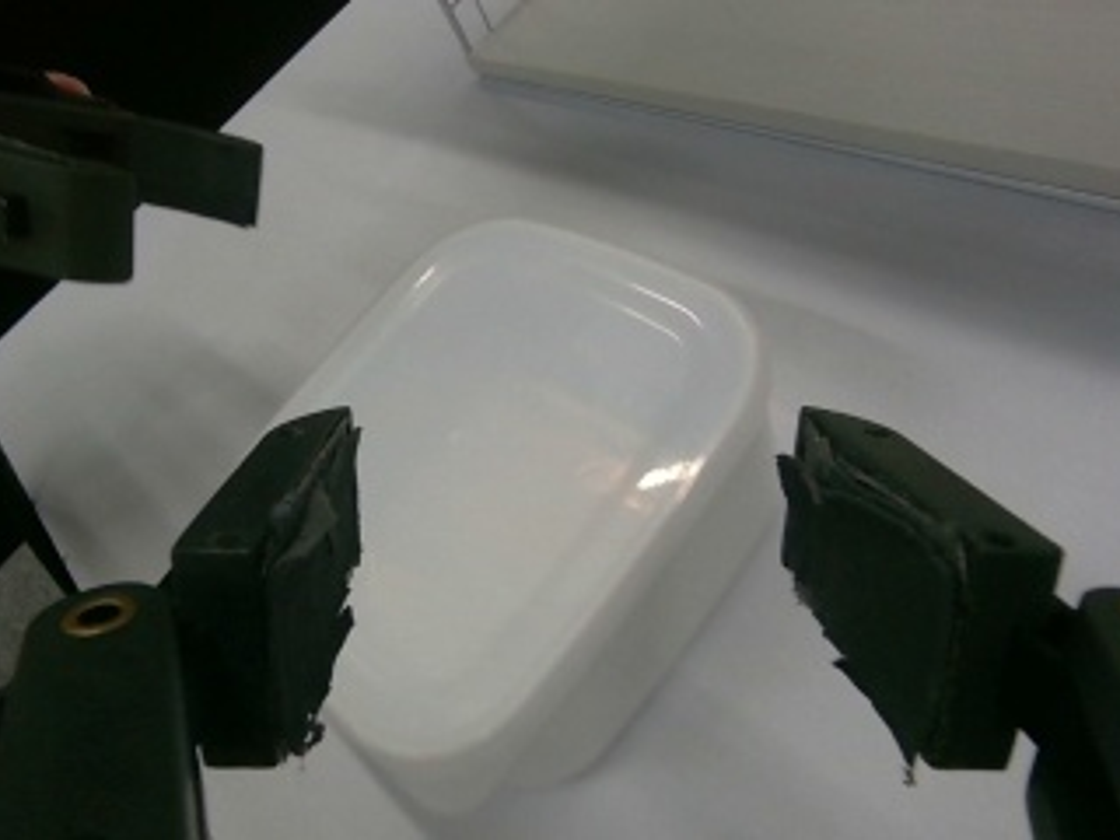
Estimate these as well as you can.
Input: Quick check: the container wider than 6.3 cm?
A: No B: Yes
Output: B
